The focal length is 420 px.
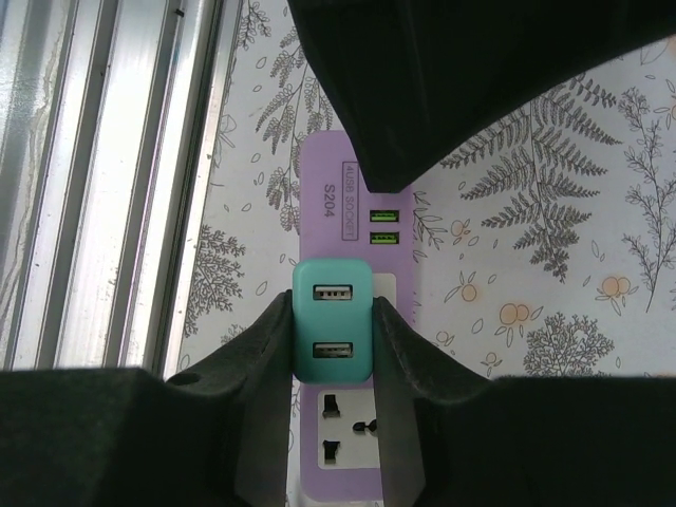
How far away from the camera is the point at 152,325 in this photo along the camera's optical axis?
0.656ft

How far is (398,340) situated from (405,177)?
6.2cm

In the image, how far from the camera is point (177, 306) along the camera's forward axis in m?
0.201

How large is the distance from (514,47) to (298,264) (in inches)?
3.28

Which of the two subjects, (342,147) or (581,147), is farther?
(581,147)

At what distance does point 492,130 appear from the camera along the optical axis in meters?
0.218

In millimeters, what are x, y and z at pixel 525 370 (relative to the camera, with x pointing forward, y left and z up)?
(217, -97, -62)

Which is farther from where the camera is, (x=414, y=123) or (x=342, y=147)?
(x=342, y=147)

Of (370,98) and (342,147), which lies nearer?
(370,98)

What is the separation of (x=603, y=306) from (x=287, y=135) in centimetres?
19.0

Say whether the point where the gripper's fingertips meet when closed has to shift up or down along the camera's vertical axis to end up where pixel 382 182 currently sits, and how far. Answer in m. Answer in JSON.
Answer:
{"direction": "up", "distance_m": 0.043}

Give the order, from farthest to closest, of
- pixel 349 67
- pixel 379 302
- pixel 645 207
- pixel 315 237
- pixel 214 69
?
pixel 645 207 > pixel 214 69 > pixel 315 237 > pixel 379 302 > pixel 349 67

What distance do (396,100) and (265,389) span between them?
0.269 feet

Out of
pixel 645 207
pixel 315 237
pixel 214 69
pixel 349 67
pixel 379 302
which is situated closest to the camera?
pixel 349 67

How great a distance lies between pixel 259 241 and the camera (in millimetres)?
204

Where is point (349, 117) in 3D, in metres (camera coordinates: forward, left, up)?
(0.118, -0.003, 0.038)

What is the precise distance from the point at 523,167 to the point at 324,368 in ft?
0.520

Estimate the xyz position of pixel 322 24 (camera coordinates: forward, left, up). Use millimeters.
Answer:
(91, 4, 50)

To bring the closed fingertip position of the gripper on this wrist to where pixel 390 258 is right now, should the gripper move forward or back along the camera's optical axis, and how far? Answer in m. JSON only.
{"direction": "forward", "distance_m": 0.029}

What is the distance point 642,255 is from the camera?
0.225 metres

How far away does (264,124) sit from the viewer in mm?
206

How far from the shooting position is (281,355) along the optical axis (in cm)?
9.2

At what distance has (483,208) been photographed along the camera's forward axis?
0.216 meters

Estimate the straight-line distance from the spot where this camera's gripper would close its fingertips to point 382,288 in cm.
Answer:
3.5

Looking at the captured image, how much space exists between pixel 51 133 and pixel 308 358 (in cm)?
17.0

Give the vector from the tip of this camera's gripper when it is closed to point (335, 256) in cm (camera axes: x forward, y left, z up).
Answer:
(2.7, 0.0, 1.7)

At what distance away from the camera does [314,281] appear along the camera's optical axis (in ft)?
0.427
